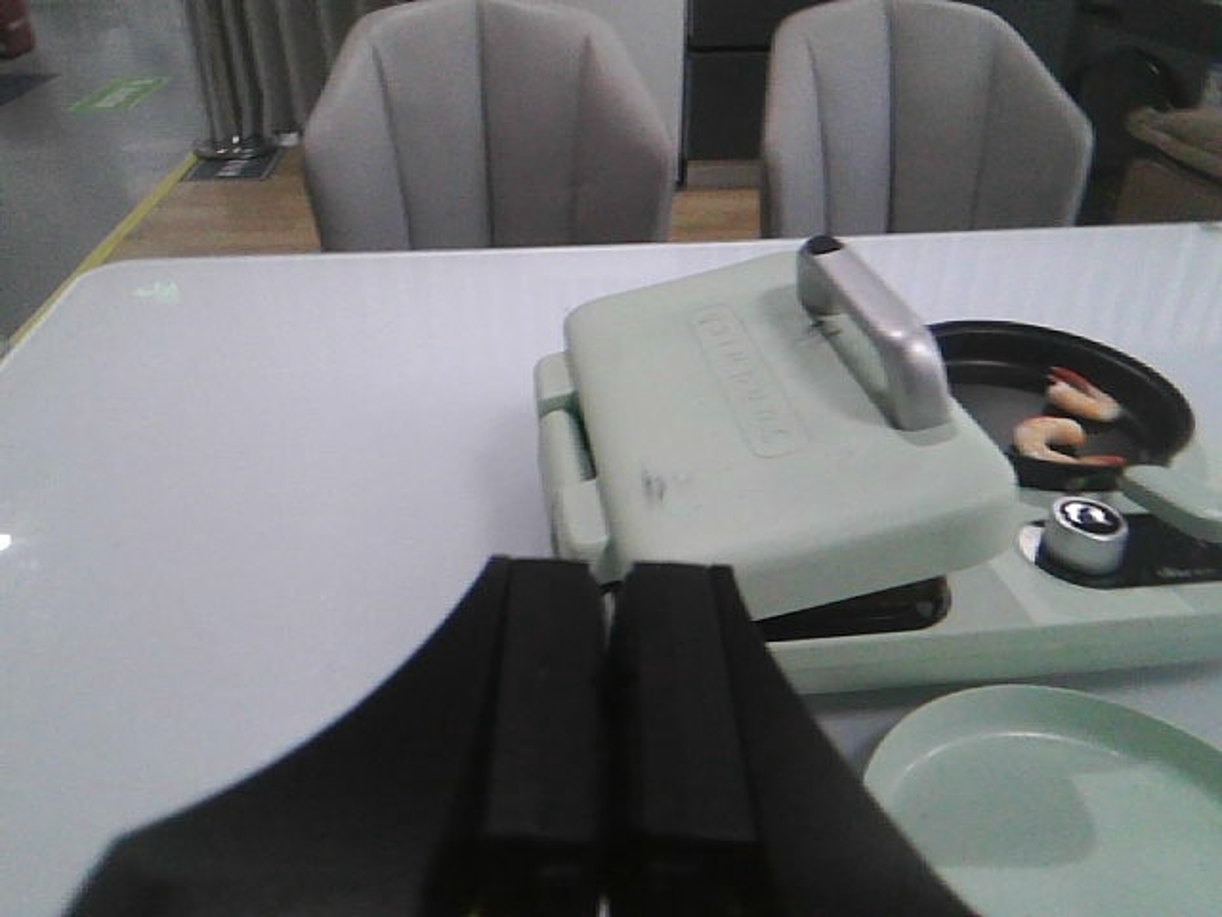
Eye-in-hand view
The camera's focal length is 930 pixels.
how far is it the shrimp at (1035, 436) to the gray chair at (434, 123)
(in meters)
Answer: 1.014 metres
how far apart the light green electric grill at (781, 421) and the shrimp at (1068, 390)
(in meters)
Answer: 0.244 metres
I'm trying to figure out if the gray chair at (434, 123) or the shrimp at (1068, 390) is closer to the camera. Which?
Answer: the shrimp
